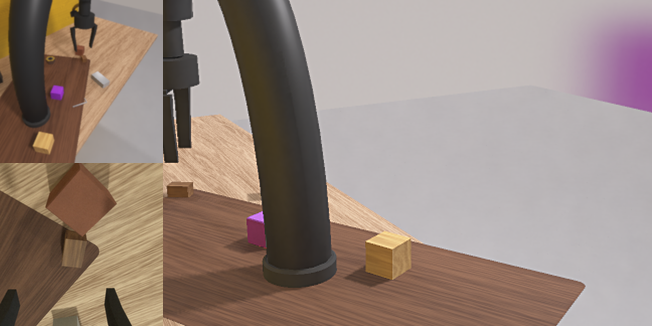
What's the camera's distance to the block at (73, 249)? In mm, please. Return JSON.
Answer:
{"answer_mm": 188}
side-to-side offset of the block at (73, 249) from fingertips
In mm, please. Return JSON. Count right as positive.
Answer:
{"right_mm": 10}
